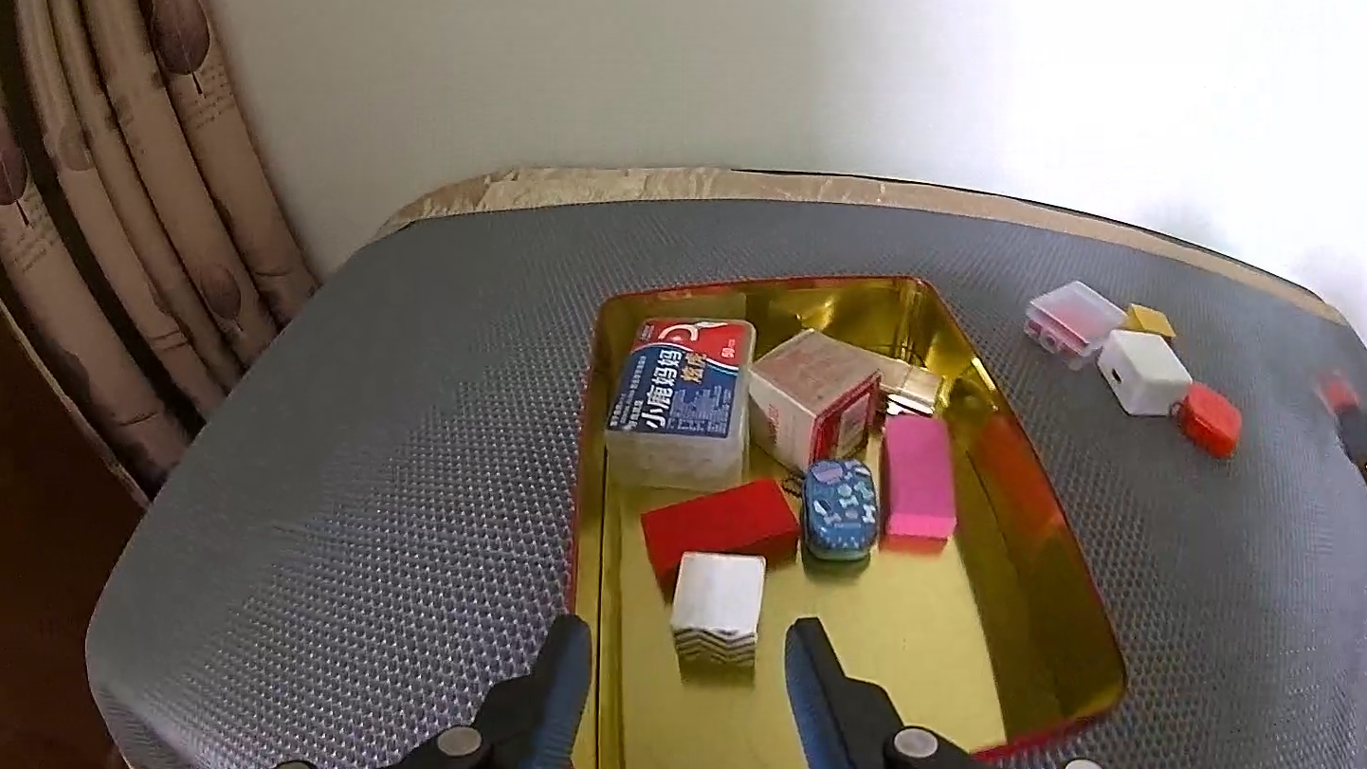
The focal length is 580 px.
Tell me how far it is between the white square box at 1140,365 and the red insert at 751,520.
About 0.253 m
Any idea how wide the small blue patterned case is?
About 0.029 m
